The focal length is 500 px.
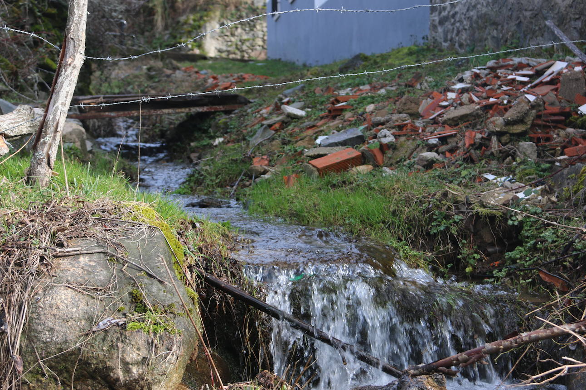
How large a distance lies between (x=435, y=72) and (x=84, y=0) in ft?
20.9

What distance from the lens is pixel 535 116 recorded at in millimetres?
5954

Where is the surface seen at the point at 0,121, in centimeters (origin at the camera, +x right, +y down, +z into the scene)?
(-260, -65, 439)

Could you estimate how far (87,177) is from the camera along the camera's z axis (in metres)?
4.26

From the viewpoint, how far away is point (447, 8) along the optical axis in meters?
9.72

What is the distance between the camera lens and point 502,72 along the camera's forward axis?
286 inches

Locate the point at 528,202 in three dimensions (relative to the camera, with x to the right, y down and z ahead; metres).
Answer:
(2.20, 0.07, 4.63)

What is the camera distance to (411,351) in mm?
3656

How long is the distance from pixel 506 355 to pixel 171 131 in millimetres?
8632

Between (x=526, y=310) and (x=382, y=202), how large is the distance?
68.9 inches

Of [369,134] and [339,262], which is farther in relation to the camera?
[369,134]

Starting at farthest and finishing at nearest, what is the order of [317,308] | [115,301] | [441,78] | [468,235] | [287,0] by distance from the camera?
[287,0] → [441,78] → [468,235] → [317,308] → [115,301]

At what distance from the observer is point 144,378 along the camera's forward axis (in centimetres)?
244

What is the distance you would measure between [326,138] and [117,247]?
15.3 feet

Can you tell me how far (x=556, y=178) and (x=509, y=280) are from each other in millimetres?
1419

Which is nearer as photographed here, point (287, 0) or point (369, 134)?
point (369, 134)

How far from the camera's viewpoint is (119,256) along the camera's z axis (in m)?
2.80

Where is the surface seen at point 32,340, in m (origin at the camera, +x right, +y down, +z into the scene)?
(-1.28, 0.71, 2.42)

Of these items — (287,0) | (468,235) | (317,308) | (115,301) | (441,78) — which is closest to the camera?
(115,301)

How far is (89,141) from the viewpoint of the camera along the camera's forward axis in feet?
28.0

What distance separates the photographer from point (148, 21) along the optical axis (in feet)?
64.3

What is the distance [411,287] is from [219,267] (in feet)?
5.04

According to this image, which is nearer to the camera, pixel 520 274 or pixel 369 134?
pixel 520 274
